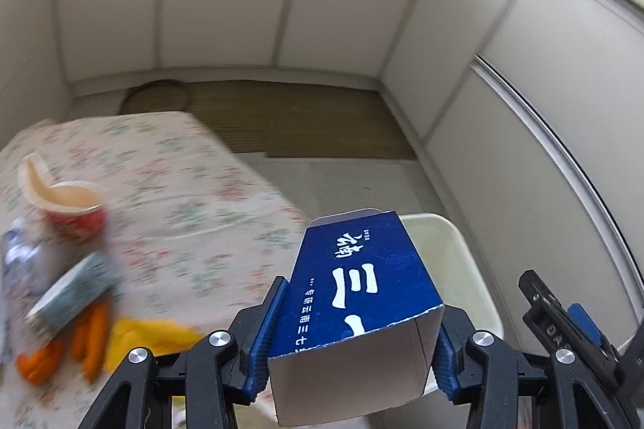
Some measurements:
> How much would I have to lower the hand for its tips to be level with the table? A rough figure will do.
172 mm.
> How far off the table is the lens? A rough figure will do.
291 mm.
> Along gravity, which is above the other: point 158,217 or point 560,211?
Point 560,211.
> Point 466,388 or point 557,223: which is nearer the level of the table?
Point 557,223.
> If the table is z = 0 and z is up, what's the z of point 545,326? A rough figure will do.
187 mm.
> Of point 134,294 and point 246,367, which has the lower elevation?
Point 134,294.
